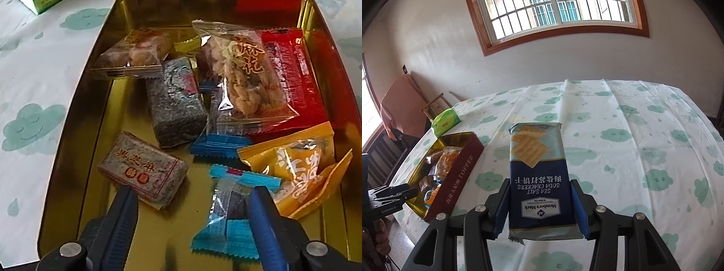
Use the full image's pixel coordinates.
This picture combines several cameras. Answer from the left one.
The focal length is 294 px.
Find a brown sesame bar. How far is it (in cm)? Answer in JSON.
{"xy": [143, 169], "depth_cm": 17.3}
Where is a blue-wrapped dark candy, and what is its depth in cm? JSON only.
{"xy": [228, 217], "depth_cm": 15.3}
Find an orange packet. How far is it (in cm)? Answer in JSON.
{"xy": [298, 172], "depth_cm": 15.7}
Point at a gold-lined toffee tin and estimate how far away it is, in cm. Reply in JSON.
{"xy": [79, 124], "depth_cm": 18.3}
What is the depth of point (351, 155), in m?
0.155
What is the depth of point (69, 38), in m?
0.294
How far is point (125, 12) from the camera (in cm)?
25.5
